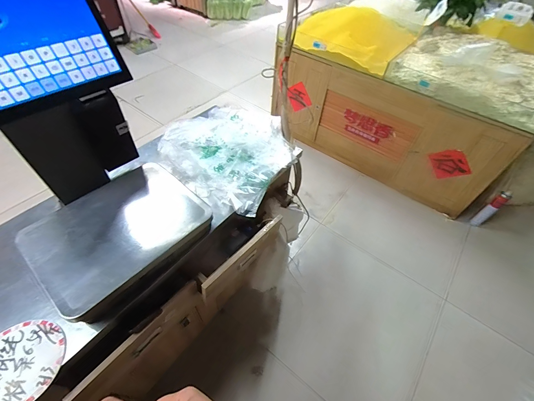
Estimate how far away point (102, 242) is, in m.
0.652
